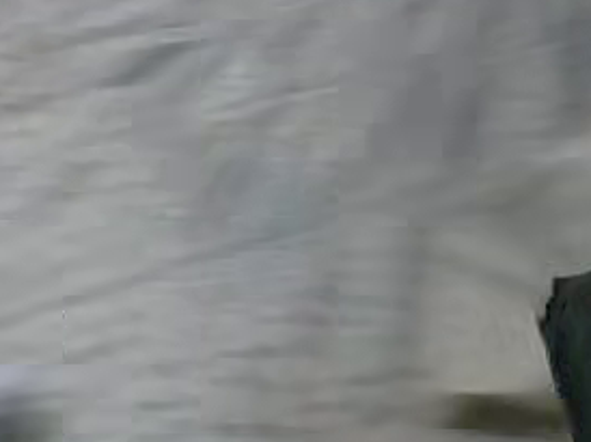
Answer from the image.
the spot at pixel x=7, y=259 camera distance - 33.7 centimeters
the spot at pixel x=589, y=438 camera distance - 9.6 centimeters
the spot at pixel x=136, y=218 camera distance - 36.6 centimeters
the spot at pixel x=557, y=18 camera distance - 56.4 centimeters
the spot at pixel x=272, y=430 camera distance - 28.4 centimeters
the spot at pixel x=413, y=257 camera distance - 36.2 centimeters
